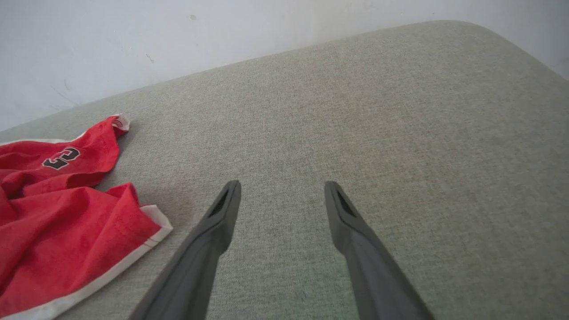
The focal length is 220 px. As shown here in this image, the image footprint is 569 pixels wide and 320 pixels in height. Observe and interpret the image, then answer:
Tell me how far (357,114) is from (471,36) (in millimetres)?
212

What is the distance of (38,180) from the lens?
0.645 feet

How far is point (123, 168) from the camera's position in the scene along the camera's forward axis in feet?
0.707

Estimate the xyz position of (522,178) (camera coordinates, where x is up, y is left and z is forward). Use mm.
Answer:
(-13, -163, 139)

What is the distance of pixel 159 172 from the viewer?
202 millimetres

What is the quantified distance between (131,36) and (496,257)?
22.84 inches

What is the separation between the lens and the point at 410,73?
228 millimetres

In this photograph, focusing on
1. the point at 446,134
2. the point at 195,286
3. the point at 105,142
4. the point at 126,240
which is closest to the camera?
the point at 195,286

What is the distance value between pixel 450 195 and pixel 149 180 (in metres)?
0.237

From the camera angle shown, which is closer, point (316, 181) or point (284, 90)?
point (316, 181)

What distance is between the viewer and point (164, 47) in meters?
0.431

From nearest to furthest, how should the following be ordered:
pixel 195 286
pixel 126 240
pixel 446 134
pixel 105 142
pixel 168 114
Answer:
pixel 195 286, pixel 126 240, pixel 446 134, pixel 105 142, pixel 168 114

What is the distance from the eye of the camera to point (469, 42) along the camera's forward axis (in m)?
0.253

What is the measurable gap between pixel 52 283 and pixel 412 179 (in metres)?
0.263

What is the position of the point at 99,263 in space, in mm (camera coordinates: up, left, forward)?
(-70, 121, 143)

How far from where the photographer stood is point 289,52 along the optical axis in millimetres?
314

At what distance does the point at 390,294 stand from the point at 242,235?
107mm

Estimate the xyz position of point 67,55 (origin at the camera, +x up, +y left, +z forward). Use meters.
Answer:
(0.213, 0.438, 0.434)

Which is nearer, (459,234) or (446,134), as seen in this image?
(459,234)

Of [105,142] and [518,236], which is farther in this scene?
[105,142]

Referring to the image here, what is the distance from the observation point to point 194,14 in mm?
387

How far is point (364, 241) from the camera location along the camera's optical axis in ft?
0.250

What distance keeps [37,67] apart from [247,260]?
0.649 meters
